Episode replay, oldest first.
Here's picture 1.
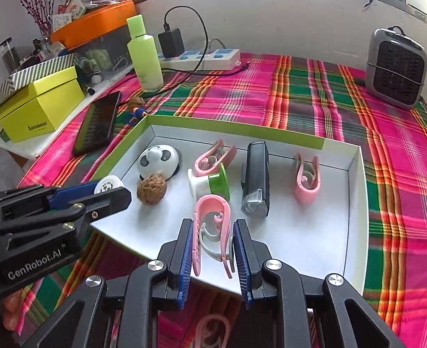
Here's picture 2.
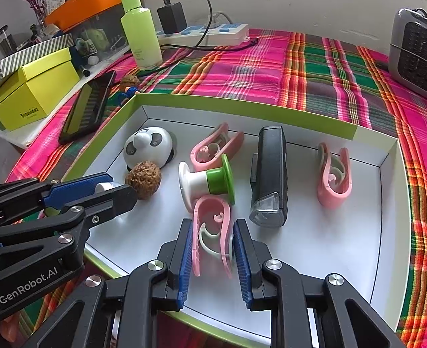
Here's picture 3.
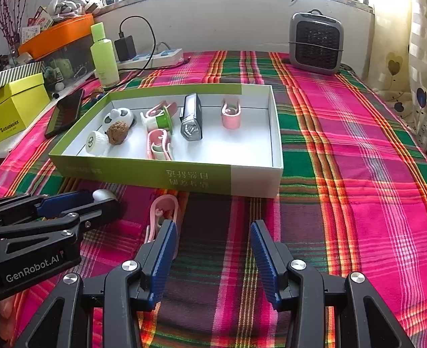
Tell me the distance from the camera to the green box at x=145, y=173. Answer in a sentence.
The range from the camera to the green box at x=145, y=173 is 16.6 cm.
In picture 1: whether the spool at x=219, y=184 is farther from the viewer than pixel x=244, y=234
Yes.
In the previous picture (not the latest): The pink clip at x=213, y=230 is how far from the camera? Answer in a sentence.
The depth at the pink clip at x=213, y=230 is 12.3 cm.
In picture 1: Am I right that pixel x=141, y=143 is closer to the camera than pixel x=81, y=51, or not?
Yes.
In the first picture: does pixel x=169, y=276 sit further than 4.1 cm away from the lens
Yes.
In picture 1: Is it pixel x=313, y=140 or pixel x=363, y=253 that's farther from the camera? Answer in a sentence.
Comparing pixel x=363, y=253 and pixel x=313, y=140, the more distant object is pixel x=313, y=140.
